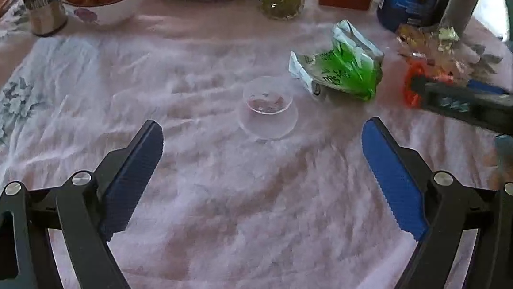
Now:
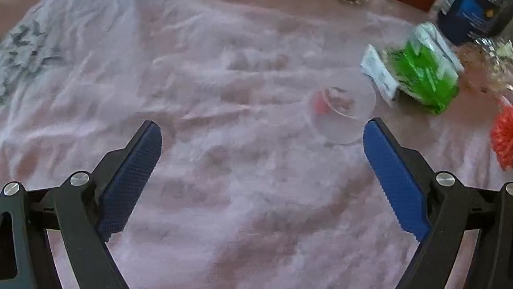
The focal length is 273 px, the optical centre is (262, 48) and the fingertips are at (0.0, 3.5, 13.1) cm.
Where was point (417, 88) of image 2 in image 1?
[346, 81]
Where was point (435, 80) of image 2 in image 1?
[359, 70]
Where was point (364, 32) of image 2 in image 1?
[293, 42]
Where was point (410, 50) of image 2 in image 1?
[336, 48]
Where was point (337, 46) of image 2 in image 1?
[267, 59]
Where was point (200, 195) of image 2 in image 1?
[154, 191]
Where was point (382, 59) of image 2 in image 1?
[307, 61]
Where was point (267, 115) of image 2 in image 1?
[205, 124]
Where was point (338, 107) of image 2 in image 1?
[266, 109]
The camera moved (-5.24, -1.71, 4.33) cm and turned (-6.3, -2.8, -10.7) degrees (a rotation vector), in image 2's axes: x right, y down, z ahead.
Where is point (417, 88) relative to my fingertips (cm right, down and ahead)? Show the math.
Match in image 1: (346, 81)
Lens distortion: too large to triangulate
Depth ~ 22.2 cm
Right of the camera ~ 14.3 cm
Down from the camera ~ 3.8 cm
Offset = (right, down, depth) - fingertips = (14.3, 3.8, 22.2) - (0.0, 3.5, 13.1) = (14.3, 0.3, 9.1) cm
Between the fingers? no
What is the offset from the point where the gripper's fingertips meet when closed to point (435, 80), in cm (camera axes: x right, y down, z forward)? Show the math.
Match in image 1: (359, 70)
Lens distortion: too large to triangulate
Depth ~ 20.8 cm
Right of the camera ~ 15.5 cm
Down from the camera ~ 2.9 cm
Offset = (right, down, depth) - fingertips = (15.5, 2.9, 20.8) - (0.0, 3.5, 13.1) = (15.5, -0.6, 7.7) cm
Between the fingers? no
